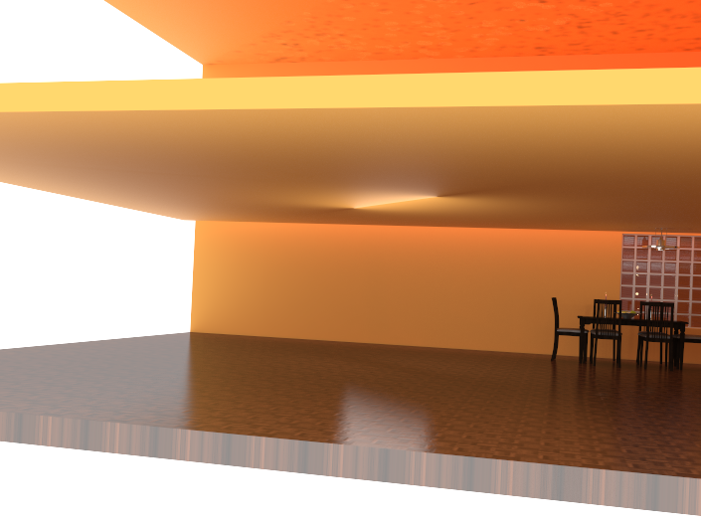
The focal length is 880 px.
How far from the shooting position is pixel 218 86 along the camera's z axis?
185 inches

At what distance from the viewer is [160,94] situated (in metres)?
4.77

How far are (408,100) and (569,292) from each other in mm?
8491

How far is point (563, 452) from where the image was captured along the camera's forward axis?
456 centimetres

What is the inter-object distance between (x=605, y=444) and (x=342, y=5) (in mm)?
7239

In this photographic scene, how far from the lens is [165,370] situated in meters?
7.66

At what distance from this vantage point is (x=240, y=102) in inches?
183

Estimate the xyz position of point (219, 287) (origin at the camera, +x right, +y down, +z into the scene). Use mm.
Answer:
(-2035, 386, 13585)

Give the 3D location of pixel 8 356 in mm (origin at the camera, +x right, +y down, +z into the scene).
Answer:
(-3244, 886, 8213)

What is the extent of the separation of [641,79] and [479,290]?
28.1ft

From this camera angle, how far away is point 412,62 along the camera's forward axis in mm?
13032

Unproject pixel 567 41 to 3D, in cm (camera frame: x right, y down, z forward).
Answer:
(286, -293, 1185)

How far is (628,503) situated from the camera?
4142 mm

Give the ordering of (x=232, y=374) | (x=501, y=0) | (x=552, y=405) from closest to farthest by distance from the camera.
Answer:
(x=552, y=405), (x=232, y=374), (x=501, y=0)

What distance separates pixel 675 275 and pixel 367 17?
538 cm

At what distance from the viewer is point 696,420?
6.15 m

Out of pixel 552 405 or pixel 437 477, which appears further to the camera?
pixel 552 405

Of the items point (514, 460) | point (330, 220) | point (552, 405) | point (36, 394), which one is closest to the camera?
point (514, 460)

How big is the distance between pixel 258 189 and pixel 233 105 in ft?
12.8

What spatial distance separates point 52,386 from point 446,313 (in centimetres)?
747

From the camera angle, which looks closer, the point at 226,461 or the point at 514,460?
the point at 514,460

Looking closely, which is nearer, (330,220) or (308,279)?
(330,220)

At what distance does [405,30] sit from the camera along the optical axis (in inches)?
457
